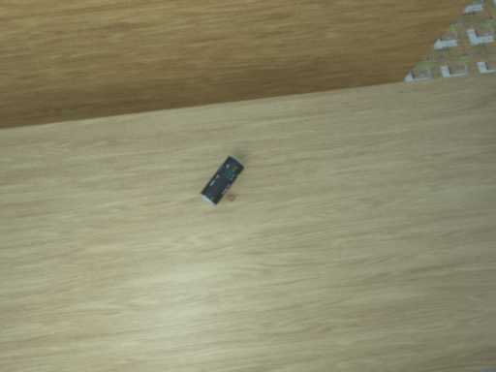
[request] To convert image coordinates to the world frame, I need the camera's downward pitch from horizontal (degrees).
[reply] about 77°
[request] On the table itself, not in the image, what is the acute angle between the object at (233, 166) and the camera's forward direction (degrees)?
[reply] about 36°
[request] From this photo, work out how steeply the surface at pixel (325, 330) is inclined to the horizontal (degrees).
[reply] about 0°
